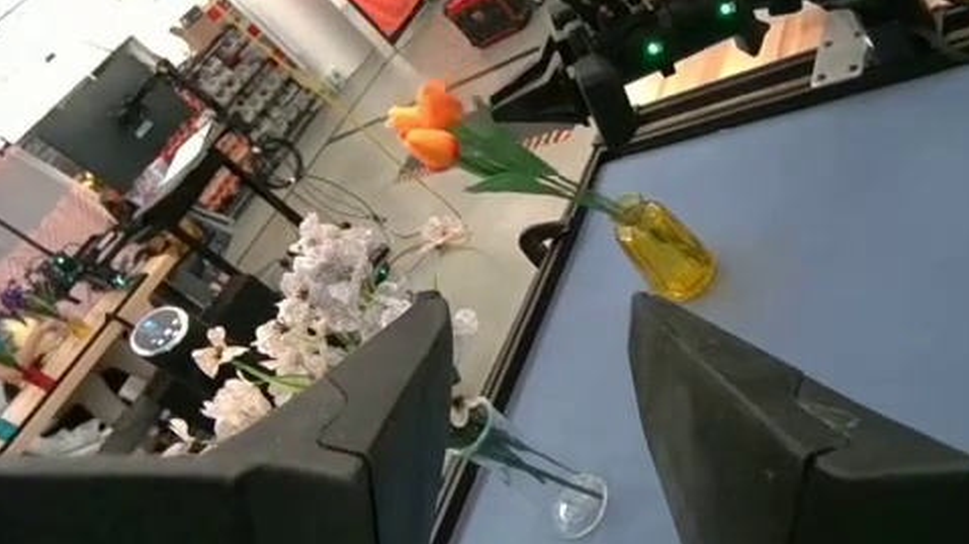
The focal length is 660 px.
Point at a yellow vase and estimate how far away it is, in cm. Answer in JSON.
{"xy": [672, 259], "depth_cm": 60.2}
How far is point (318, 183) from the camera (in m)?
4.650
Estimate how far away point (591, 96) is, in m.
0.447
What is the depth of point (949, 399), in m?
0.414
